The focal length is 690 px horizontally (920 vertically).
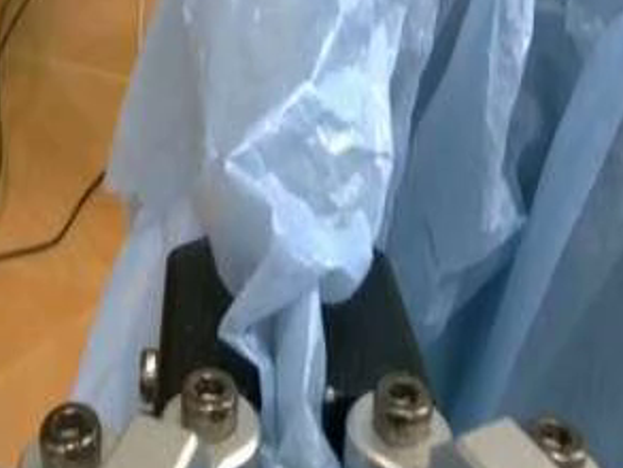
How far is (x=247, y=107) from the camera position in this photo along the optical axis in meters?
0.11

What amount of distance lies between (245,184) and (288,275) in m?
0.01

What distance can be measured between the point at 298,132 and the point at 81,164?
114.3 cm

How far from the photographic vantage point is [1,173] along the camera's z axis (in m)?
1.11

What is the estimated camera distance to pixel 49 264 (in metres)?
1.04

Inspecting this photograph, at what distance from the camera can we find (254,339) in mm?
102

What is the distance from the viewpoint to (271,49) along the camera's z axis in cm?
10.8

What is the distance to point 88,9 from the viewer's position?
1.40m

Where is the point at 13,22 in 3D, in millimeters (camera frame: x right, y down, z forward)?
(-599, -321, 1317)

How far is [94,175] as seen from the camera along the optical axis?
3.833ft

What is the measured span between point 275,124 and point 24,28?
1.37m

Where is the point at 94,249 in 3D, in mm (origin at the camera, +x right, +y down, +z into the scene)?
(-352, 20, 1083)

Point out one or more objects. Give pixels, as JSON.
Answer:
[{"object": "puffy light-blue bag", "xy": [532, 32]}]

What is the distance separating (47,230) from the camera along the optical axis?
3.532 feet

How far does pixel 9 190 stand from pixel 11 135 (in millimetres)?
104
